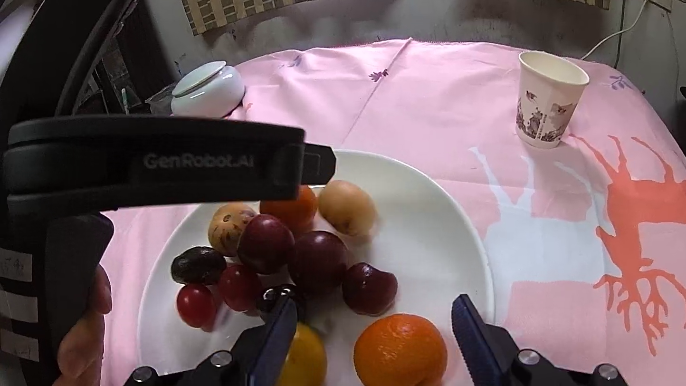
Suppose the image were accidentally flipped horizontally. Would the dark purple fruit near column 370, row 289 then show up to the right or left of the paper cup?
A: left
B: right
B
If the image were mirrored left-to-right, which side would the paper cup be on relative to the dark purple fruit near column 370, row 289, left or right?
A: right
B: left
B
